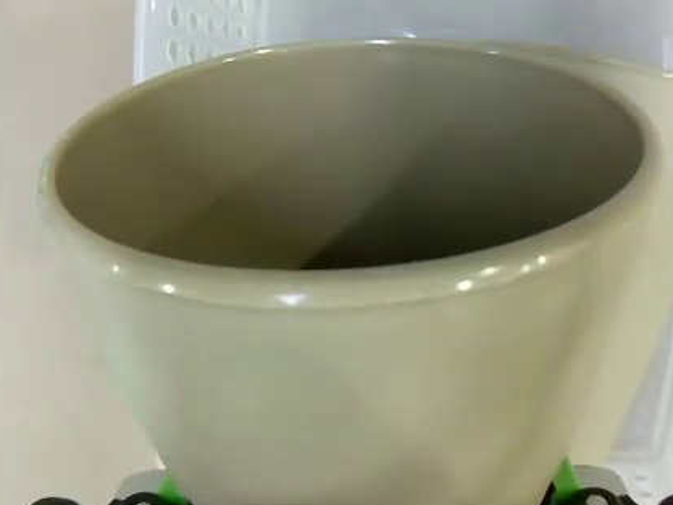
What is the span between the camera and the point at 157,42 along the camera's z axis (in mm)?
175

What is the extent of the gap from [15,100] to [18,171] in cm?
4.0

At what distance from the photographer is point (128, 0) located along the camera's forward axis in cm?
25.7

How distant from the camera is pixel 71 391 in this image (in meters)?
0.305

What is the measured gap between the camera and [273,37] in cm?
24.1

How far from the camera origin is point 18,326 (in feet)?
1.013

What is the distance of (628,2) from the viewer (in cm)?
19.9

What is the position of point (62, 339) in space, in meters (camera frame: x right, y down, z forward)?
(-0.154, 0.049, 0.300)

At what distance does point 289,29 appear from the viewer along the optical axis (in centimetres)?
23.9

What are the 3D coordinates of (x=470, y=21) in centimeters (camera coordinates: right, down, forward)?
(5.3, -9.3, 21.8)

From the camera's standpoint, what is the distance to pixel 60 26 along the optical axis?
27.0 centimetres

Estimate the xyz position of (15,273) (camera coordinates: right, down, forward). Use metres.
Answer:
(-0.186, 0.013, 0.303)

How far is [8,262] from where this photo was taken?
0.994ft
